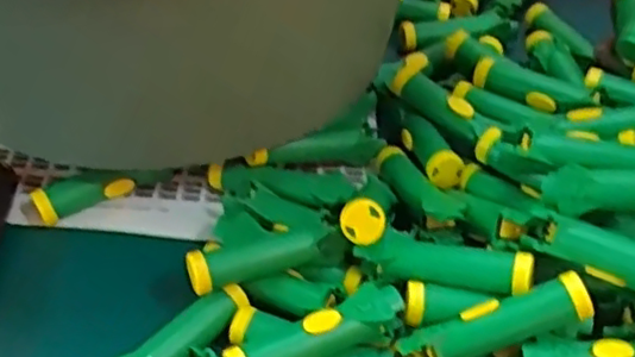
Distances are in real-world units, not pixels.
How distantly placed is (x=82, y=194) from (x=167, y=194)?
4.6 centimetres

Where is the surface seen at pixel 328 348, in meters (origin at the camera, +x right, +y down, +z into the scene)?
(0.005, 0.074, 0.319)

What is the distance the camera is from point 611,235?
33.0cm

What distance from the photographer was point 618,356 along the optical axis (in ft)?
1.016

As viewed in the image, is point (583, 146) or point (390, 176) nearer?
point (583, 146)

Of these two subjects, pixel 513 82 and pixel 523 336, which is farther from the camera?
pixel 513 82

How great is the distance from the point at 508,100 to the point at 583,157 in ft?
0.291

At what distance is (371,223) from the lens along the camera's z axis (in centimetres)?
33.1

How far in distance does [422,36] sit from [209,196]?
197 mm

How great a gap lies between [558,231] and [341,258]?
0.333 feet

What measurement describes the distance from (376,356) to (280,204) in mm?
102

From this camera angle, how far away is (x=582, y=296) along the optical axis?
309mm

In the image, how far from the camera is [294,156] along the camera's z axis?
0.408 meters

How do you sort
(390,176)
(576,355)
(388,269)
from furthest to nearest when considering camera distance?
(390,176)
(388,269)
(576,355)

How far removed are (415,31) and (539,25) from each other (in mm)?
93

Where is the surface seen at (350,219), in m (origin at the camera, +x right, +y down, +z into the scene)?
(0.015, 0.018, 0.332)

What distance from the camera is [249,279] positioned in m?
0.350

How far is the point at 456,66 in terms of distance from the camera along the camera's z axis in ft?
1.544

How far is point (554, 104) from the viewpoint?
0.414 meters

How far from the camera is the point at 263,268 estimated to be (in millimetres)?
351

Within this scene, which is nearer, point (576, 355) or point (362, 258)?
point (576, 355)

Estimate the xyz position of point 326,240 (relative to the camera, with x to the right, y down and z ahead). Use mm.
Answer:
(4, 30, 357)

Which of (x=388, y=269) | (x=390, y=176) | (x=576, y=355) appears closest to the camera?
(x=576, y=355)
